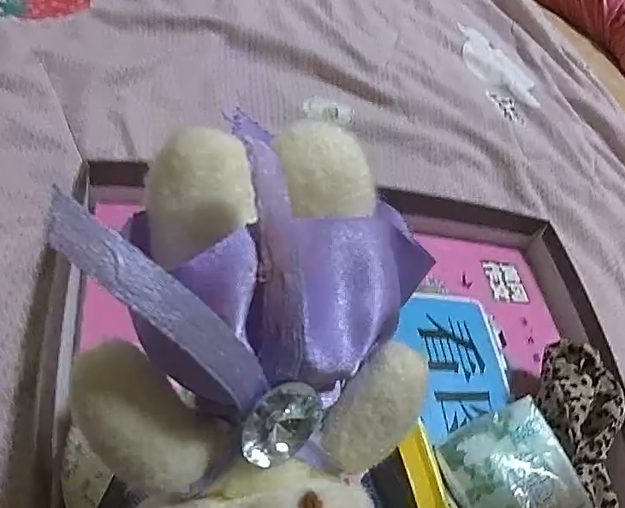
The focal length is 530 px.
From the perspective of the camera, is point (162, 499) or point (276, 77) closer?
point (162, 499)

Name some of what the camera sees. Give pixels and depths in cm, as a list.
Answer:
- leopard scrunchie (589, 405): 23.8 cm
- shallow pink-bottomed box (532, 307): 32.3 cm
- green tissue packet (512, 482): 19.9 cm
- cream plush bunny (255, 431): 8.1 cm

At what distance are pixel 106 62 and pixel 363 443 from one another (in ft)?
1.07

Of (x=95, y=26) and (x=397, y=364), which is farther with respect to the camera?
(x=95, y=26)

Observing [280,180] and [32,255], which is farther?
[32,255]

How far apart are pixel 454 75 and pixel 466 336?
0.28 m

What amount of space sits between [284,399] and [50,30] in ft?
1.20

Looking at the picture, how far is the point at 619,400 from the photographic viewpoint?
0.24m

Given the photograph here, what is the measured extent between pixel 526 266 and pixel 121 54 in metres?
0.32

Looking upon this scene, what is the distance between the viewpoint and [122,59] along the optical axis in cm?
33.3

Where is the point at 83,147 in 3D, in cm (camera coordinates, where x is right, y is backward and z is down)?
(-13.0, -28.2, -6.6)

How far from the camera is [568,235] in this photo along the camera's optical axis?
383 mm

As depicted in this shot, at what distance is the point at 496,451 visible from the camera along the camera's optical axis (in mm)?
208

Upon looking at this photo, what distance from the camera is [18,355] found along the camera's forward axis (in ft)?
0.65

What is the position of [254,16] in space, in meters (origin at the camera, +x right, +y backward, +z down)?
(-0.043, -0.408, -0.200)

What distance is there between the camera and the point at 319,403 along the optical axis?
0.285ft

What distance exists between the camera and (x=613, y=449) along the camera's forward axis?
0.26m

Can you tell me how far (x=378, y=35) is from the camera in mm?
461
